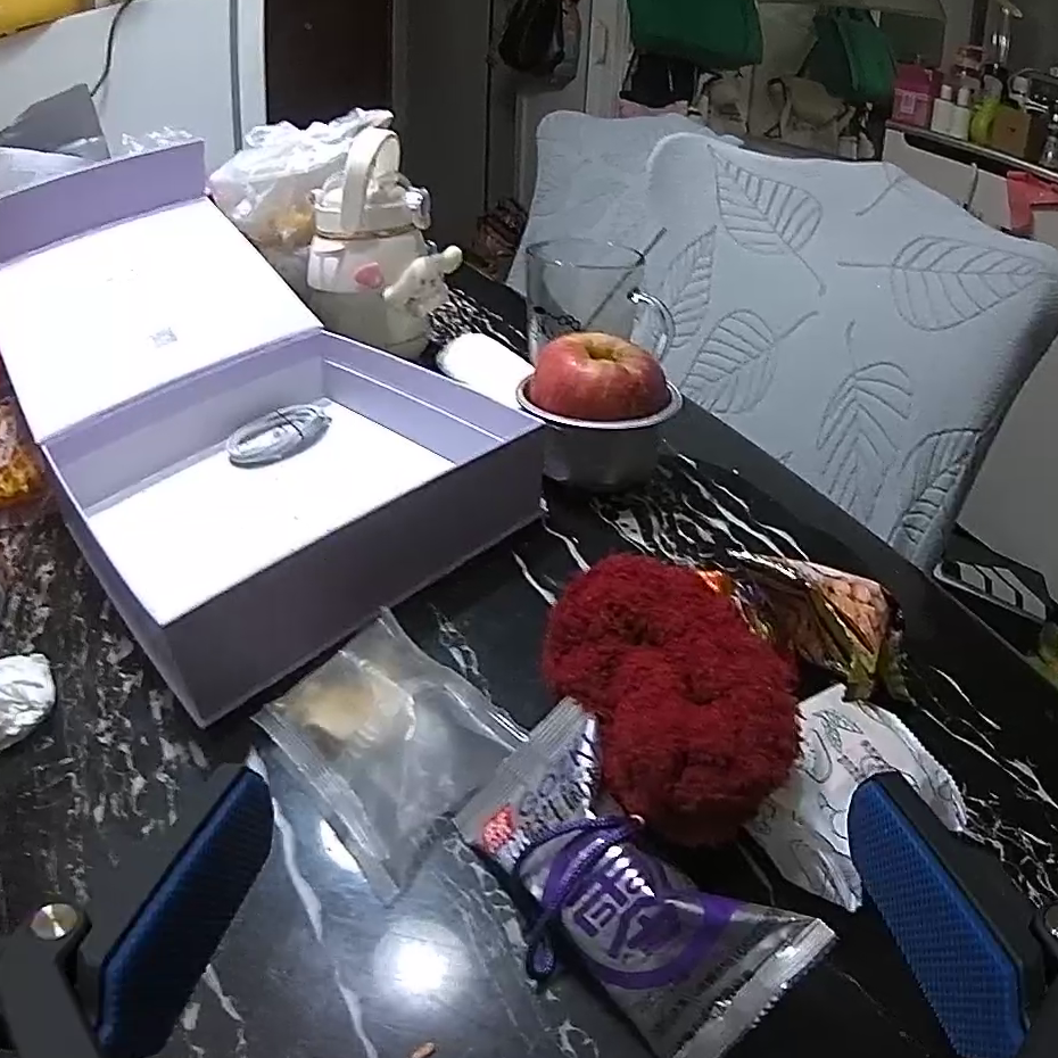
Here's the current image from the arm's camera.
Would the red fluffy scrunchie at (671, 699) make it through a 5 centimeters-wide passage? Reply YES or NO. NO.
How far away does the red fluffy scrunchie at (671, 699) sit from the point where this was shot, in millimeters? 211 millimeters.
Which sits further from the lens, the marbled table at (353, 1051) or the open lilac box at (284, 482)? The open lilac box.
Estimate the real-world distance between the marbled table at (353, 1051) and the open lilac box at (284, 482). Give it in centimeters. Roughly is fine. 33 centimeters.
